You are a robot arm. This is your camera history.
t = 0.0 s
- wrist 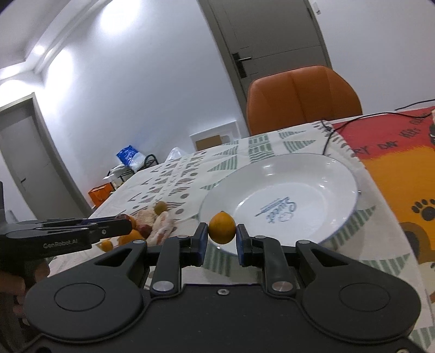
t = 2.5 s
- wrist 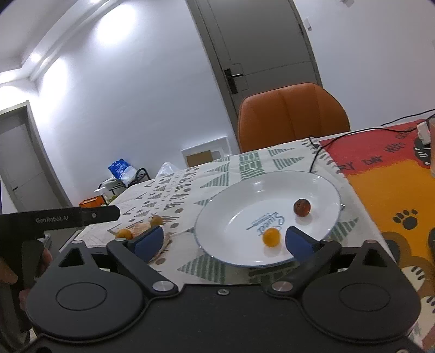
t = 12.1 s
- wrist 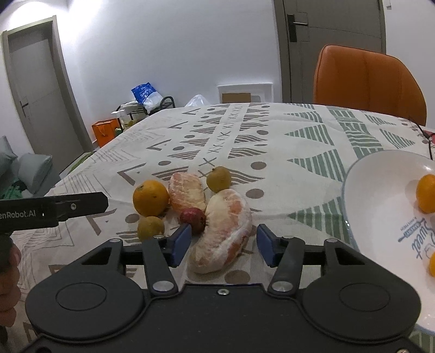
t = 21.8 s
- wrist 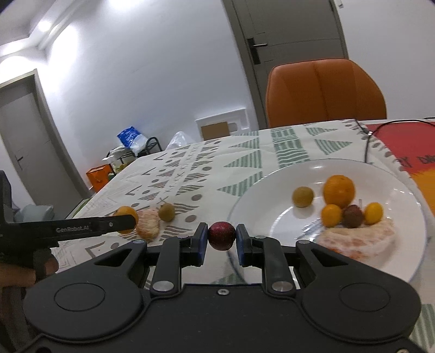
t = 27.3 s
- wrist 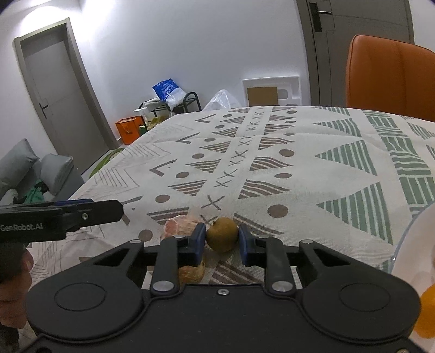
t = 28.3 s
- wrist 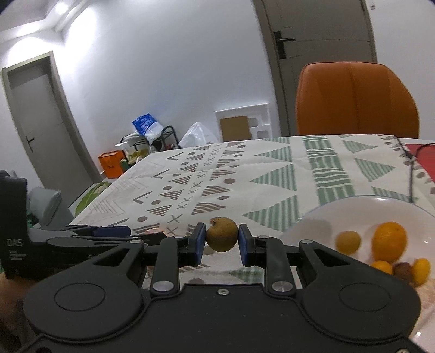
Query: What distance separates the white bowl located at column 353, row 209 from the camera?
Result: about 184 mm
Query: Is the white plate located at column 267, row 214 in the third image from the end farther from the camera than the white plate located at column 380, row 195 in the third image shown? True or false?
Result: true
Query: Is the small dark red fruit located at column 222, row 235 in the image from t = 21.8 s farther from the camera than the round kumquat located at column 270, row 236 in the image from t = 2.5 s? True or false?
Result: false
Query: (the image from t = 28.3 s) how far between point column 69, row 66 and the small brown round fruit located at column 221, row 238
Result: about 3039 mm
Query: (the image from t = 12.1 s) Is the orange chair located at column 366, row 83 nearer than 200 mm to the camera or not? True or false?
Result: false
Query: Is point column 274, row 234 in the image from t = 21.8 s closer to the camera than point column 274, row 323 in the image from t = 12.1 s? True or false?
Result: false
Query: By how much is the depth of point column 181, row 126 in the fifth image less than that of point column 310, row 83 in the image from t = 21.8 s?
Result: 233 mm
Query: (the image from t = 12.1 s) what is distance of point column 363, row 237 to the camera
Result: about 118 mm
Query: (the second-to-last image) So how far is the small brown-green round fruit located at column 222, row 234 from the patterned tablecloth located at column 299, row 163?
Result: about 138 mm
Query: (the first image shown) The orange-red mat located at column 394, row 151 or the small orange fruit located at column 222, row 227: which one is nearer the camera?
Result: the small orange fruit
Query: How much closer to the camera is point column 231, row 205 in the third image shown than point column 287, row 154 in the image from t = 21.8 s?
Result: 183 mm
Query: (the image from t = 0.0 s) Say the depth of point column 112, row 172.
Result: about 2065 mm
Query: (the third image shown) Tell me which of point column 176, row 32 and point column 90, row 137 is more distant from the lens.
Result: point column 90, row 137
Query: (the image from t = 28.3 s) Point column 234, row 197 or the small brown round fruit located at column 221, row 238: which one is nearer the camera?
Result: the small brown round fruit located at column 221, row 238
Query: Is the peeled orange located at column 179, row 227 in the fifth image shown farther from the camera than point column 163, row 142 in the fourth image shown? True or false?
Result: false
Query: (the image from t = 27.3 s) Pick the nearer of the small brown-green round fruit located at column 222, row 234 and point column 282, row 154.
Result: the small brown-green round fruit located at column 222, row 234
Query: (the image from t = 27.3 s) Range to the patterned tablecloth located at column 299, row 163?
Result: about 223 mm
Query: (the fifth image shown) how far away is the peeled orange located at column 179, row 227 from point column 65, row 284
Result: about 128 mm
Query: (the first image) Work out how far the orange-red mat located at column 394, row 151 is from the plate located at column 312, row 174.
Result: about 198 mm
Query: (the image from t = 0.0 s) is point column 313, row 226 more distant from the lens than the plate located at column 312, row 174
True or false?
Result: false
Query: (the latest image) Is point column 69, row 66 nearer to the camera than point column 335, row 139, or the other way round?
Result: point column 335, row 139
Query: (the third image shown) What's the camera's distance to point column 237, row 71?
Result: about 1505 mm
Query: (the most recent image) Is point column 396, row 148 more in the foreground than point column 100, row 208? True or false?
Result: true
